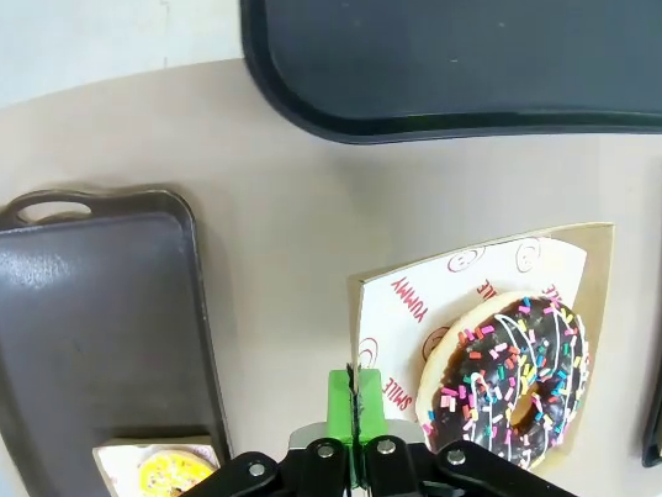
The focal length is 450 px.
[request] Report the depth difference of point (x=652, y=487) with respect to point (x=297, y=230). Tell me briefly.
[reply] 3.4 inches.
[request] i need the depth for point (x=326, y=120)
Tell me briefly.
[reply] 14.1 inches or so.
[request] Estimate how far from the lens point (x=609, y=411) is. Tell me briefly.
[reply] Around 16.7 inches.
[request] depth of point (x=91, y=336)
Answer in a sentence.
[reply] The camera is 15.0 inches from point (x=91, y=336).
